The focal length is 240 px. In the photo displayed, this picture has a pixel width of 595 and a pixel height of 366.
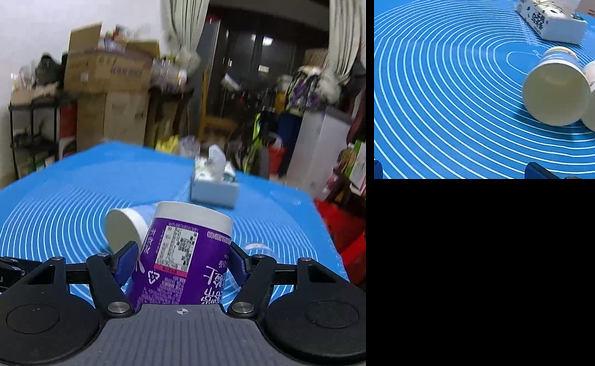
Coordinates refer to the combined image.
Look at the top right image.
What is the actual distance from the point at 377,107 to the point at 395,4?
10.90 inches

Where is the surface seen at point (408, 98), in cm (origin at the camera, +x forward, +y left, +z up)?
(23.4, 7.5, -0.8)

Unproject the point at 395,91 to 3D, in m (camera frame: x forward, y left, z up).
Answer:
(0.236, 0.090, -0.001)

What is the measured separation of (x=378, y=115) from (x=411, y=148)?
0.048 metres

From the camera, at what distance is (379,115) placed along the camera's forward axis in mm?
207

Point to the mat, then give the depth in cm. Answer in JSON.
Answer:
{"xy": [390, 89], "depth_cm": 23.7}

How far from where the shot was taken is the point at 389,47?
0.980ft

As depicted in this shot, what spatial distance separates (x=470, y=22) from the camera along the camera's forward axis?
1.327ft

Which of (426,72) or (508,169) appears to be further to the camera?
(426,72)

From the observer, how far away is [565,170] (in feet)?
0.672

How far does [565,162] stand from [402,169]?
145 mm

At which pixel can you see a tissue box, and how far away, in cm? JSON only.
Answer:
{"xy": [551, 16], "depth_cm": 38.2}

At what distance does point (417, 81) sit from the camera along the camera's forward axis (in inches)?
10.10

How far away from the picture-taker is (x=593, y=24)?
0.578 m

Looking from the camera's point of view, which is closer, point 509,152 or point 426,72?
point 509,152

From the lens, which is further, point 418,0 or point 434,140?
point 418,0

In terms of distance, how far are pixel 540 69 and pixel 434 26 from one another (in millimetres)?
210

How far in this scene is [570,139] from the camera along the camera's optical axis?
23.7cm

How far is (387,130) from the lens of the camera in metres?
0.196
